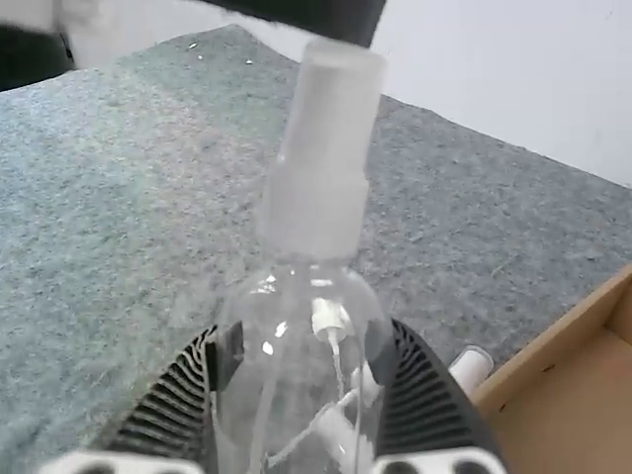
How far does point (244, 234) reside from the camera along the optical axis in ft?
1.137

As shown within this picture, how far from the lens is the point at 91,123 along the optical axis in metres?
0.478

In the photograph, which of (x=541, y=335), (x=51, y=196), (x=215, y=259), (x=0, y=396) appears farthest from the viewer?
(x=51, y=196)

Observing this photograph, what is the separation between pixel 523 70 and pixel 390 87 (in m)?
0.155

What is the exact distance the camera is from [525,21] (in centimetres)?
39.6

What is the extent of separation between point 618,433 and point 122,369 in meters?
0.275

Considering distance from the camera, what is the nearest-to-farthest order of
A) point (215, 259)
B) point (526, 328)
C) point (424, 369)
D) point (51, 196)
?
point (424, 369) < point (526, 328) < point (215, 259) < point (51, 196)

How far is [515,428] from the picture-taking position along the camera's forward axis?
23.5cm

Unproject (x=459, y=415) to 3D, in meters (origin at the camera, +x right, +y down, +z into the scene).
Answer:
(0.027, 0.034, 0.084)

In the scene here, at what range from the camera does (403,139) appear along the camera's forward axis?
46.0cm

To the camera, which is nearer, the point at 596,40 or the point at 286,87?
the point at 596,40

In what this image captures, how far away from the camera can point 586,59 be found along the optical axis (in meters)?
0.378

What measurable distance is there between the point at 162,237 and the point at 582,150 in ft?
1.255

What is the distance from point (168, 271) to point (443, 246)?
203 mm

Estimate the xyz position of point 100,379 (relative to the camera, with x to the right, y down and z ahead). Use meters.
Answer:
(-0.121, 0.080, 0.255)

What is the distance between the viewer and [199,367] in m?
0.096

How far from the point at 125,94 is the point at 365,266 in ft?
1.248

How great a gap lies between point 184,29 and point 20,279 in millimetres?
579

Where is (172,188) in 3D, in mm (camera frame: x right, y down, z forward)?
(-125, -42, 391)

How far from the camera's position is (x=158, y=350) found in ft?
0.883

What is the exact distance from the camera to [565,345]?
9.63 inches

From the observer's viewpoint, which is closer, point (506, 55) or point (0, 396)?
point (0, 396)

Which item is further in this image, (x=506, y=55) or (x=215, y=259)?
(x=506, y=55)
